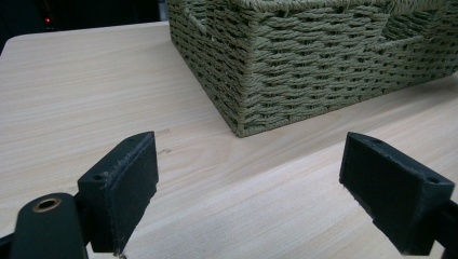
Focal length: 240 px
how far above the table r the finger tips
0.088 metres

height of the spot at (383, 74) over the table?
0.035 metres

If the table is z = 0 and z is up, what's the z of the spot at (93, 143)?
0.000 metres

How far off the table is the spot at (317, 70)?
0.059 metres

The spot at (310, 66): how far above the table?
0.064 metres

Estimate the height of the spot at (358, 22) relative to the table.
0.099 metres

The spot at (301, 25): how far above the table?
0.103 metres

